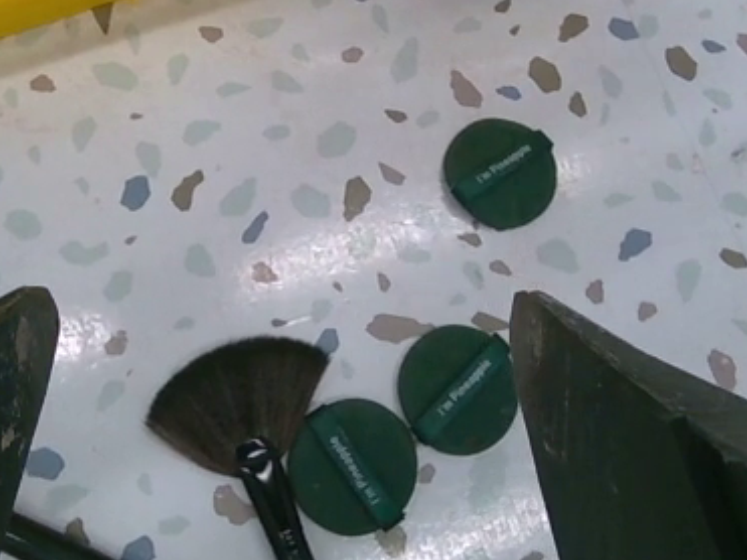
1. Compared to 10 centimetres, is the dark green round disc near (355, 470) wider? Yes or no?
No.
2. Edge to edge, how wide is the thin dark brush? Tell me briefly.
Maybe 5.3 centimetres.
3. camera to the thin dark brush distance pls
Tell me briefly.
The depth is 31.0 centimetres.
